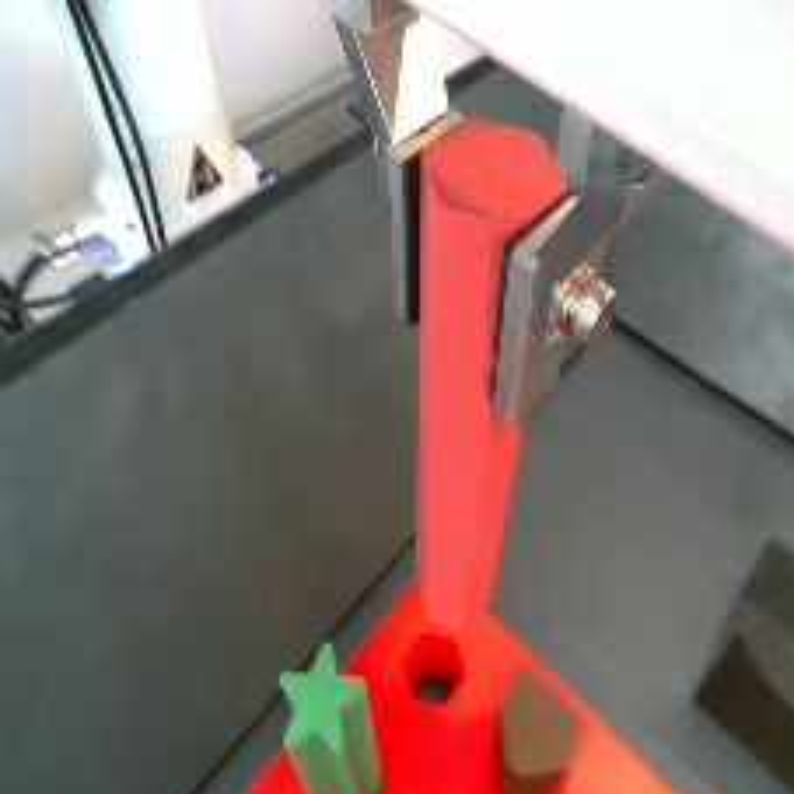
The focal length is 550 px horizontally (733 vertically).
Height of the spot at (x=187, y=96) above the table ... 17 centimetres
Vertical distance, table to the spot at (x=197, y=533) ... 8 centimetres
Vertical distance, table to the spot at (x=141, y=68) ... 19 centimetres
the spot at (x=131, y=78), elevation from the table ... 19 centimetres
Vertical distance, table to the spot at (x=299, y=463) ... 8 centimetres
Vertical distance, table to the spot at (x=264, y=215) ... 16 centimetres
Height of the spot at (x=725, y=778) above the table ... 0 centimetres
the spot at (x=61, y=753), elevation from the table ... 6 centimetres
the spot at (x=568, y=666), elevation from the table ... 0 centimetres
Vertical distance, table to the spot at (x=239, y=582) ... 6 centimetres
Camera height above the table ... 36 centimetres
